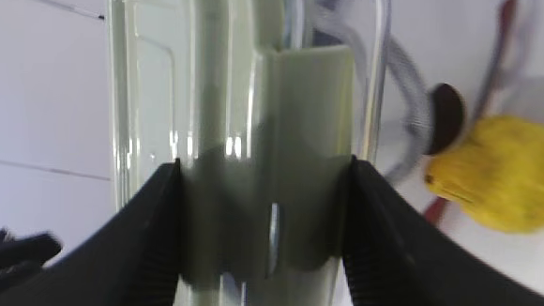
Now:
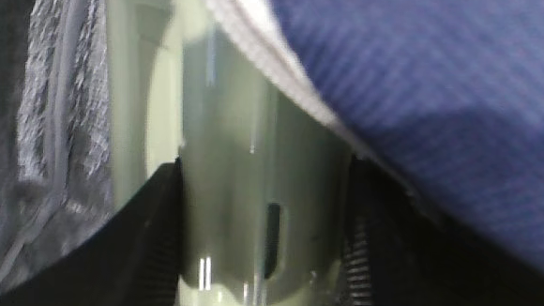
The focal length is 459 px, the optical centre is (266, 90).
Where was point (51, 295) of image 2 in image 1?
on the gripper
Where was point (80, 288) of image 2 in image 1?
on the gripper
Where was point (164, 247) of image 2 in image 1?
on the gripper
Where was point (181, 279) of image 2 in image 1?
moved
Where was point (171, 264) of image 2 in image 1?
on the gripper
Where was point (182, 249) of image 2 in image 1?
on the gripper
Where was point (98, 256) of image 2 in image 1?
on the gripper
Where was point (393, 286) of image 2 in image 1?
on the gripper
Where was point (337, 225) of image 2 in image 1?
on the gripper
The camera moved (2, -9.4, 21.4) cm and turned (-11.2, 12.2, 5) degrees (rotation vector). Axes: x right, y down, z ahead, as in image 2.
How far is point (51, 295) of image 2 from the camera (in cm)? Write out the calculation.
In image 1: it moves with the camera, so can't triangulate
Depth ≈ 6.4 cm
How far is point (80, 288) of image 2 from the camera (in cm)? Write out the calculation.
In image 1: it moves with the camera, so can't triangulate
Depth ≈ 6.6 cm
